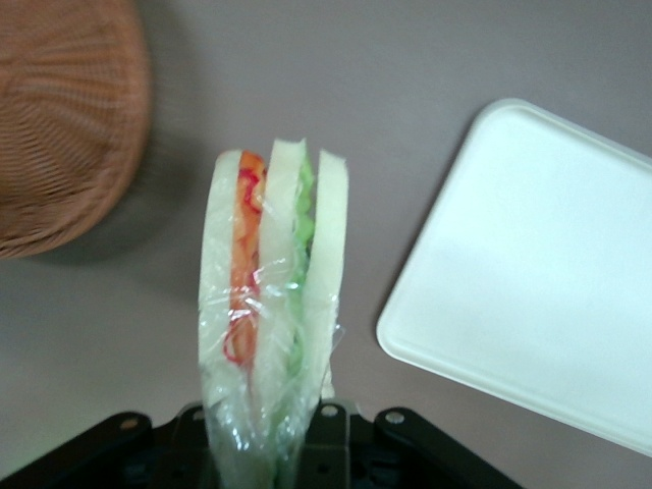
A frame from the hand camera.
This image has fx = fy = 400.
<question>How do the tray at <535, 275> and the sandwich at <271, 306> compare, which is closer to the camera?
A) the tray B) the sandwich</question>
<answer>B</answer>
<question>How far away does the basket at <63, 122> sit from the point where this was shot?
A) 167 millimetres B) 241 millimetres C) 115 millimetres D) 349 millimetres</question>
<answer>D</answer>
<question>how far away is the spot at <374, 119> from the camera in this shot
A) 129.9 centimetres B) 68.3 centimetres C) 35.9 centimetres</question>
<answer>C</answer>
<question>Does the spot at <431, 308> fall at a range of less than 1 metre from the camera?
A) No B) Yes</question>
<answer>B</answer>
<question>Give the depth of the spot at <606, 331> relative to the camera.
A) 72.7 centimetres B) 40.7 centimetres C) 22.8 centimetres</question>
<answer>B</answer>
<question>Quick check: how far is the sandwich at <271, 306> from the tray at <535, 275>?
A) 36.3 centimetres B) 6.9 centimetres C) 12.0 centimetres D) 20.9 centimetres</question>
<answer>A</answer>
